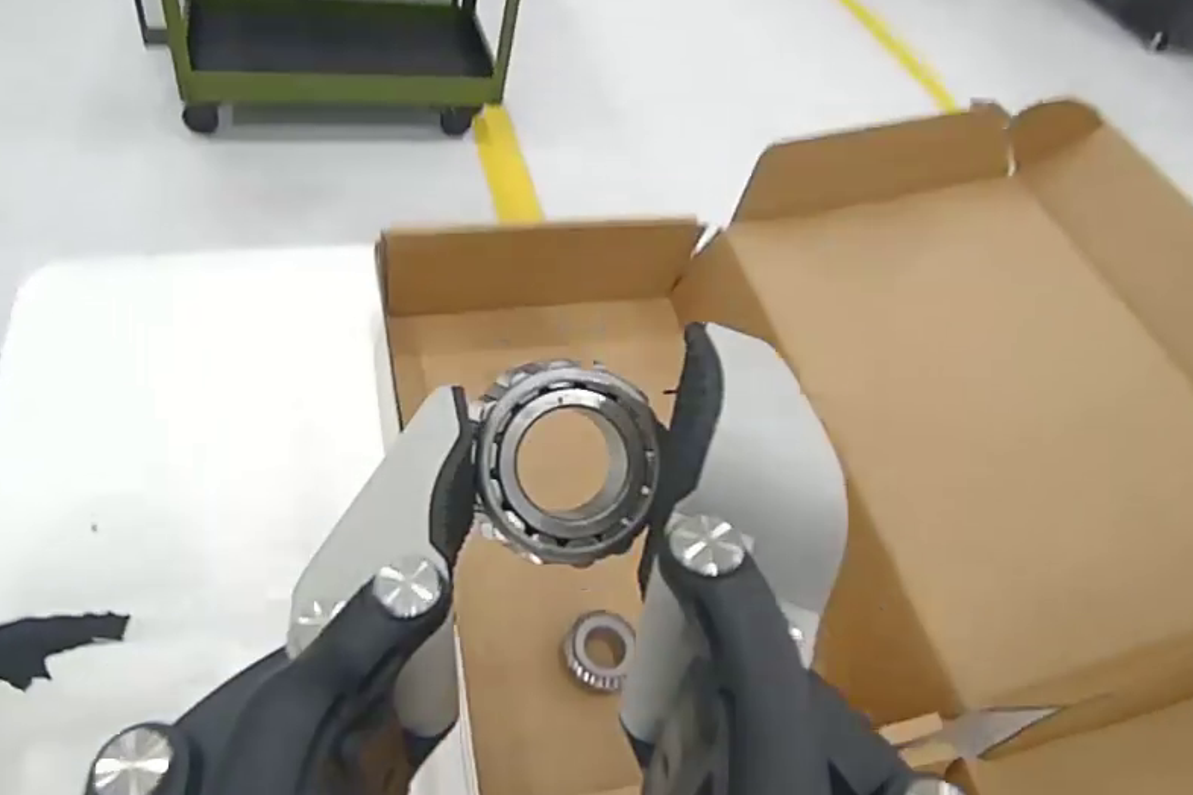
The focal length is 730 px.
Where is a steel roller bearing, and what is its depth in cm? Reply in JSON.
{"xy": [600, 527], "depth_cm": 11.9}
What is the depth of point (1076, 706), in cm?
25.5
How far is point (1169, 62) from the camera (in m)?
2.31
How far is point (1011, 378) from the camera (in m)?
0.38
